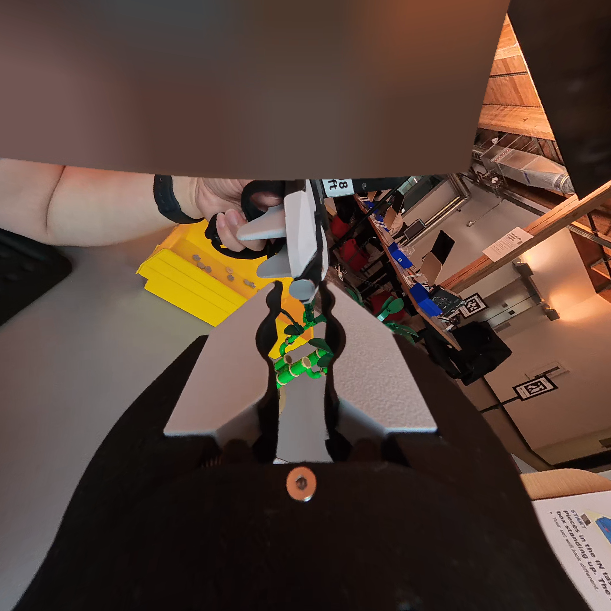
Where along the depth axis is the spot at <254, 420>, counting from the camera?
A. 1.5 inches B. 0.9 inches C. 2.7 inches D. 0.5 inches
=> C. 2.7 inches
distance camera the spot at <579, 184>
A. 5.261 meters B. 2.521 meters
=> B. 2.521 meters
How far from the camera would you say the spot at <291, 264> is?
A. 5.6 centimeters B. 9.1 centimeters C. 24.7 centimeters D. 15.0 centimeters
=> D. 15.0 centimeters
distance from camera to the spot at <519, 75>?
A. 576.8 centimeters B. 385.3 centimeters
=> B. 385.3 centimeters
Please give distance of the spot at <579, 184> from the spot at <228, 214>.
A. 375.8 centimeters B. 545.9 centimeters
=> A. 375.8 centimeters
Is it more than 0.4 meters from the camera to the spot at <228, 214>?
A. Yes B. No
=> B. No
